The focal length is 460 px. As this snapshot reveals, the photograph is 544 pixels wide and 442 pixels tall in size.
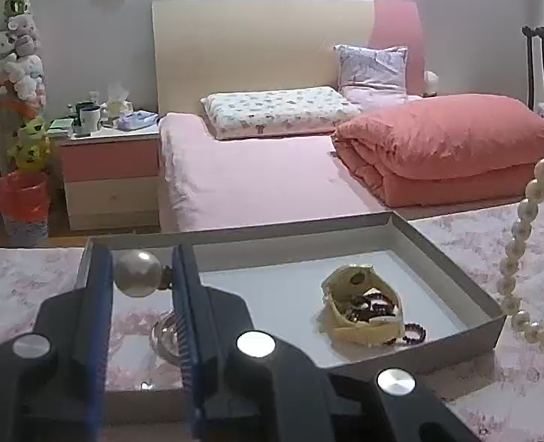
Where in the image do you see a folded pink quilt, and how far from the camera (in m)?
(445, 144), 1.264 m

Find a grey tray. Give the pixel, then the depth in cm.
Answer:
(457, 283), 39.2 cm

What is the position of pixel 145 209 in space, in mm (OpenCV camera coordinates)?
(-564, -49, 2016)

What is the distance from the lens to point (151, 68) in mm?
2100

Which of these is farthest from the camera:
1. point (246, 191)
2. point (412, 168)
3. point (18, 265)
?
point (246, 191)

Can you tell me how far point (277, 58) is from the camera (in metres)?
2.19

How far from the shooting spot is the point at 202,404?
0.07 m

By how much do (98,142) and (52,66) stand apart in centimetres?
52.5

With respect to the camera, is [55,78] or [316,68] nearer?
[55,78]

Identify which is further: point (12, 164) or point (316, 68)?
point (316, 68)

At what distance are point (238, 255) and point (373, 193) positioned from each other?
1032 millimetres

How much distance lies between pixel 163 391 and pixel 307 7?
2.22 metres

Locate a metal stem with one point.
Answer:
[166,277]

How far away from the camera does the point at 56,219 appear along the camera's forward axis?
200.8 centimetres

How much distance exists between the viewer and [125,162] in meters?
1.91

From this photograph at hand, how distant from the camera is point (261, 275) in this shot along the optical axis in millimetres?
440

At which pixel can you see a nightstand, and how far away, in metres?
[111,174], 1.919 metres

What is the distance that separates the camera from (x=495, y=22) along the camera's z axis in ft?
8.40

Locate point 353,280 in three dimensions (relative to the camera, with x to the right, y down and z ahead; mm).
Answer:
(70, 50, 386)

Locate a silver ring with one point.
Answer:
[165,332]

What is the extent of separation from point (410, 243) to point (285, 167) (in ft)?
3.75

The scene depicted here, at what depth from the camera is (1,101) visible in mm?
1799
